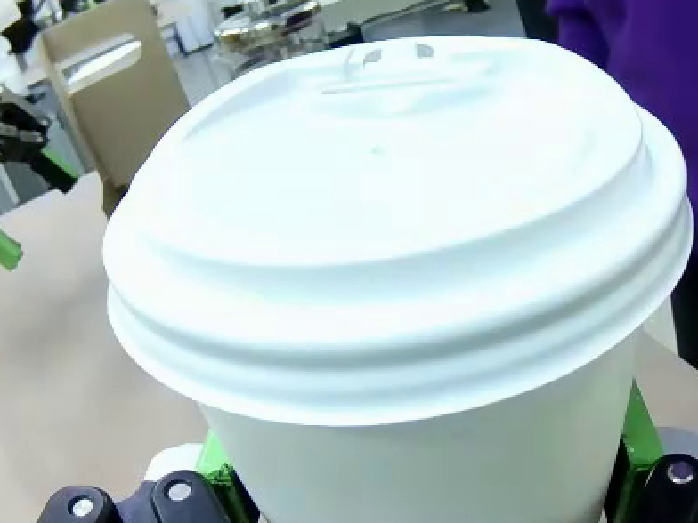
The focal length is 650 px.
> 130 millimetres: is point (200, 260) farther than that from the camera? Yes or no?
No.
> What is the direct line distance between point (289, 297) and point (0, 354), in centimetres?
Roughly 53.0 centimetres.
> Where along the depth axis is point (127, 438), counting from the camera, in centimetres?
Roughly 37.6 centimetres.
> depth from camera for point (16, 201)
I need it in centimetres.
Roughly 206.4 centimetres.
